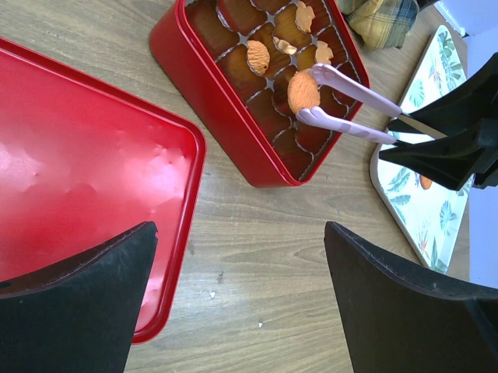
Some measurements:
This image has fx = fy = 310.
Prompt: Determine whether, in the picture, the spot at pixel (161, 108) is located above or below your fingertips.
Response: above

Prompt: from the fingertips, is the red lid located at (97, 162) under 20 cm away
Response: yes

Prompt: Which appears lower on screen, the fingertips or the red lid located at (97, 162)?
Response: the fingertips

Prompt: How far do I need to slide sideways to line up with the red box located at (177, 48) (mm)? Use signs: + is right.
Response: -50

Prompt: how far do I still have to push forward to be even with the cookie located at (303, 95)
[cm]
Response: 15.4

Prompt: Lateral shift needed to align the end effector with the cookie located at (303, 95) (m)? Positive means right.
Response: 0.053

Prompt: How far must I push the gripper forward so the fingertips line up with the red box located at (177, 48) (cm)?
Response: 15.1

